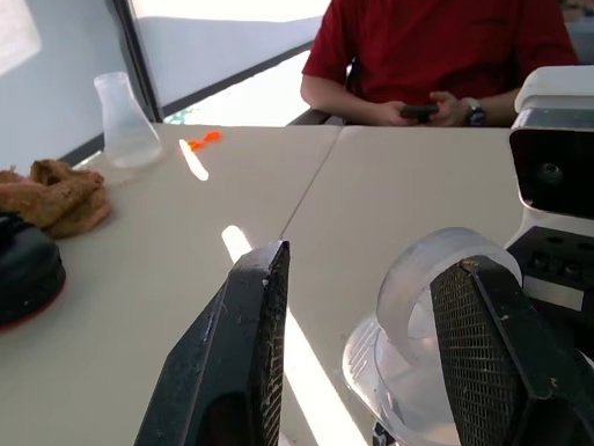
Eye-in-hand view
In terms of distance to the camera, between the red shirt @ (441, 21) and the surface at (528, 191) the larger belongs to the red shirt @ (441, 21).
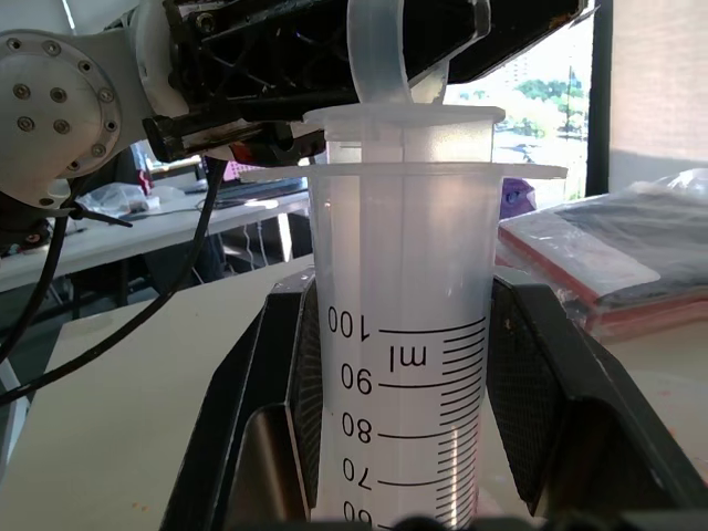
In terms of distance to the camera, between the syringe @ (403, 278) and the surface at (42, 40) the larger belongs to the surface at (42, 40).
